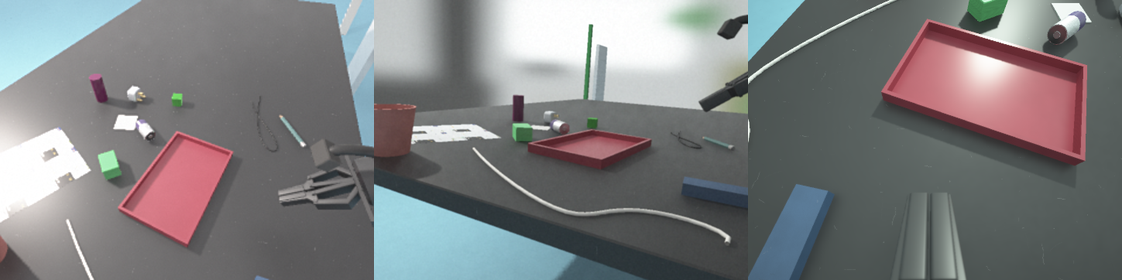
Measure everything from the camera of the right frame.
> closest to cam between the tile at <1067, 9> and point <976, 105>?
point <976, 105>
> Depth-wise, which is further back, the battery at <1066, 27> or point <808, 164>?
battery at <1066, 27>
> Could you check which is nearer to the camera, the tray at <994, 90> or point <1030, 204>?
point <1030, 204>
